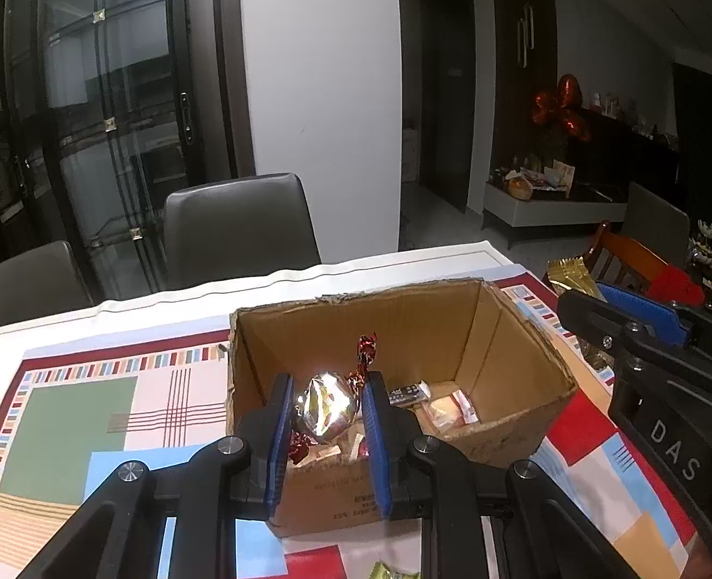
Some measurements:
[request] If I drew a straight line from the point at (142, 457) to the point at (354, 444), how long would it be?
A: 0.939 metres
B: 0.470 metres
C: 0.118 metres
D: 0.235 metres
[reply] D
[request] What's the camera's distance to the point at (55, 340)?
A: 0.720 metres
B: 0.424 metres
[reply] B
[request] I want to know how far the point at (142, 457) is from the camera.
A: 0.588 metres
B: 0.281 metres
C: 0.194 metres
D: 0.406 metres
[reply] B
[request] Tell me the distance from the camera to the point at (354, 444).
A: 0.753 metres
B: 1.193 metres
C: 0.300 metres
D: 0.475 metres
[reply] C
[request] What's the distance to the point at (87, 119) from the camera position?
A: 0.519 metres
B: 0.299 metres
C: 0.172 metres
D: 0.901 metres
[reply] D
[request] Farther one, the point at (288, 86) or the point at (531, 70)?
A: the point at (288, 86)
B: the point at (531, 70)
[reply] B
